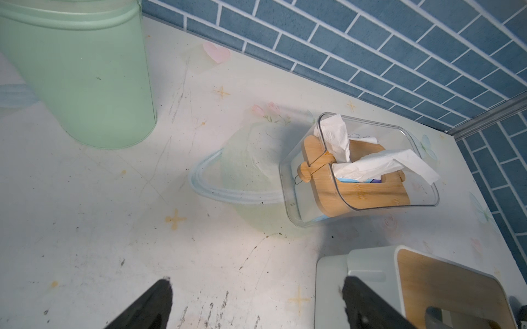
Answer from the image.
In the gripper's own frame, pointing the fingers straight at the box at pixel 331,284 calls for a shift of 9.2 centimetres right and 13.0 centimetres down.
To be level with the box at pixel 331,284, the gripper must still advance 8.7 centimetres.
